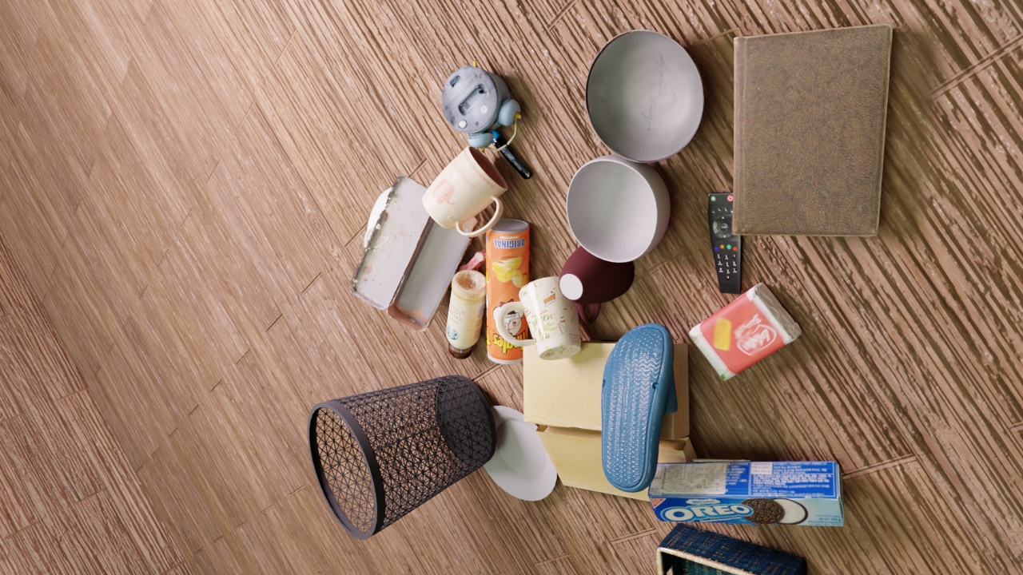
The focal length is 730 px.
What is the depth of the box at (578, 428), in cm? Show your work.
Edges: (523, 416), (690, 416)
True size ≈ 23.7 cm
Size in pixels = 690 − 523 = 167 px
Depth = focal length × true size / size in pixels = 730 × 23.7 / 167 = 103.6 cm
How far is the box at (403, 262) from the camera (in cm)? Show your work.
Edges: (424, 186), (366, 302)
True size ≈ 20.2 cm
Size in pixels = √((424 − 366)² + (302 − 186)²) = 130 px
Depth = focal length × true size / size in pixels = 730 × 20.2 / 130 = 113.4 cm
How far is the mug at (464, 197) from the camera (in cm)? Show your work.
Edges: (494, 165), (436, 223)
True size ≈ 11.6 cm
Size in pixels = √((494 − 436)² + (223 − 165)²) = 82 px
Depth = focal length × true size / size in pixels = 730 × 11.6 / 82 = 103.3 cm
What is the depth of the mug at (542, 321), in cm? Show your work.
Edges: (493, 318), (578, 318)
True size ≈ 11.8 cm
Size in pixels = 578 − 493 = 85 px
Depth = focal length × true size / size in pixels = 730 × 11.8 / 85 = 101.3 cm
